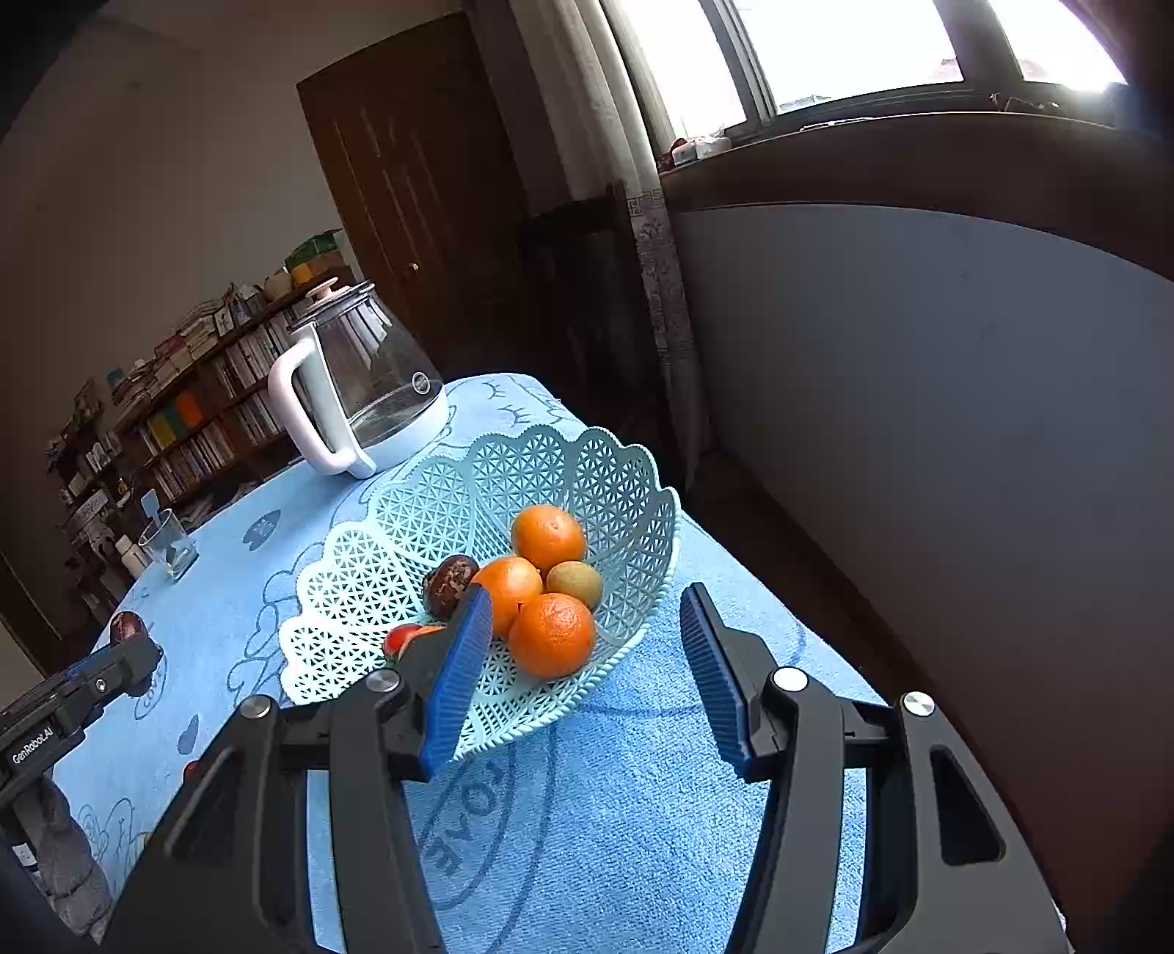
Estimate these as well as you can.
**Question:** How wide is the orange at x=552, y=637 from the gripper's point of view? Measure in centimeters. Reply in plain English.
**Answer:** The orange at x=552, y=637: about 3 cm.

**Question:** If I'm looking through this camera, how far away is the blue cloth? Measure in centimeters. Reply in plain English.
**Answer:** About 12 cm.

